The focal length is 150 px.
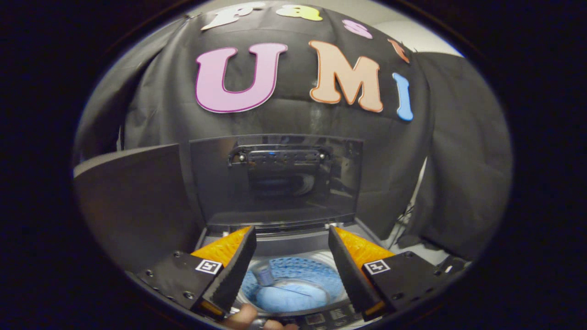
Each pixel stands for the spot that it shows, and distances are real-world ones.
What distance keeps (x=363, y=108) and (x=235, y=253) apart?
57.0 centimetres

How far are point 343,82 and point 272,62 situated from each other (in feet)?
0.808

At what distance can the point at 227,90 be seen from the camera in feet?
1.165

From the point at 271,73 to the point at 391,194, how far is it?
786mm

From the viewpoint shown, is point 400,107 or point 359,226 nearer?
point 359,226

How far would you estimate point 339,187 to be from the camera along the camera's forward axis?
31.2 centimetres

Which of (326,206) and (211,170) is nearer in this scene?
(211,170)

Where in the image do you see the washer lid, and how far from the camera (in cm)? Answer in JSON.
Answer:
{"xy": [275, 183], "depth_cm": 27.8}

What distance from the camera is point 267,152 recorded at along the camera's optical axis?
25.5cm

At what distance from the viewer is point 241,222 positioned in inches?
11.35

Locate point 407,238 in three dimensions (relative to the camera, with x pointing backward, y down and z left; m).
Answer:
(-0.803, 0.594, -0.856)

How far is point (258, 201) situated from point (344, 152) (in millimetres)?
203

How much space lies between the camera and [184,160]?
39.7 centimetres

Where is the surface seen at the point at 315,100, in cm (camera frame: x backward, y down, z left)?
(-41.6, -25.0, -6.0)

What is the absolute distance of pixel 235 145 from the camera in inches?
9.50

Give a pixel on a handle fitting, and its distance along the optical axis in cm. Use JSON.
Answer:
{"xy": [279, 156], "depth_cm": 26.1}

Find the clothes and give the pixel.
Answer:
(286,298)

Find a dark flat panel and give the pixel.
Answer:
(133, 197)

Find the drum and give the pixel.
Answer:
(301,268)

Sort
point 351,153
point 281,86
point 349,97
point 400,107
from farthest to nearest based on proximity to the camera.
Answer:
point 400,107, point 349,97, point 281,86, point 351,153

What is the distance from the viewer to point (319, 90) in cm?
40.5

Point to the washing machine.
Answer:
[279, 241]

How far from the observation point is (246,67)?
13.22 inches
